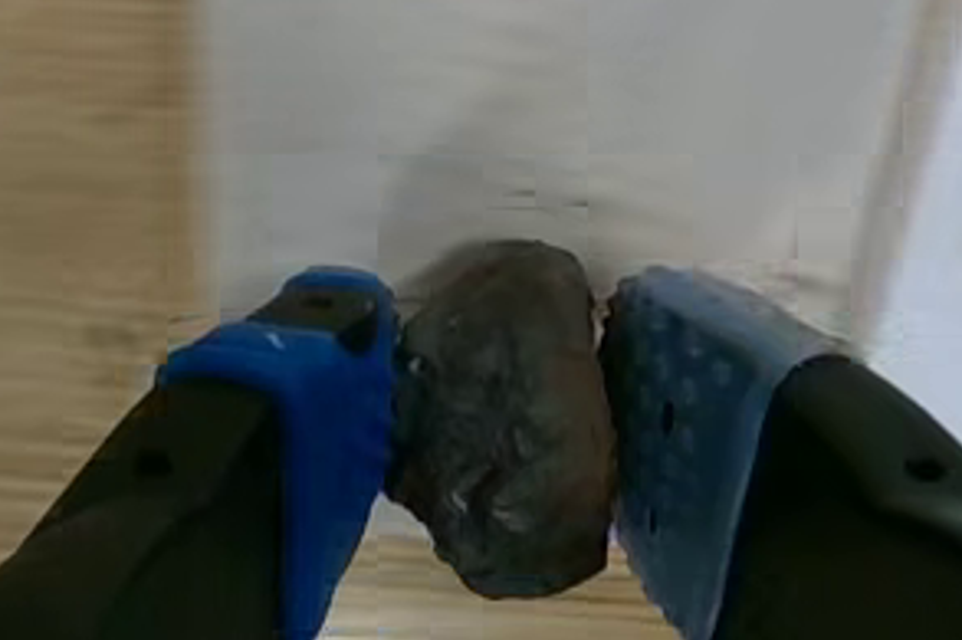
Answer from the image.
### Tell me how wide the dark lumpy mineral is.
2.2 cm

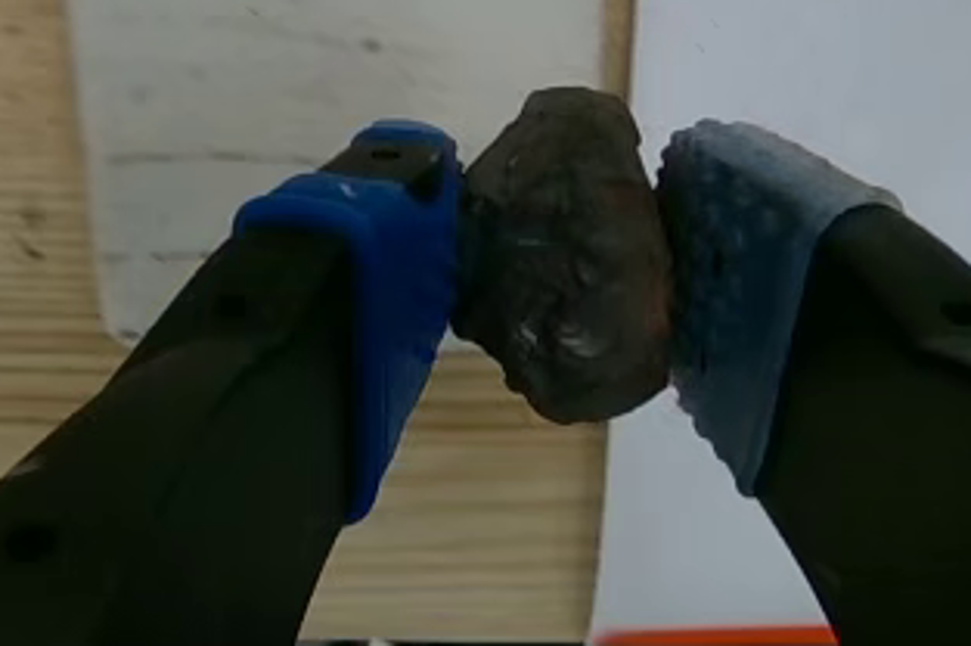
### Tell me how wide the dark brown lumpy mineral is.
2.2 cm

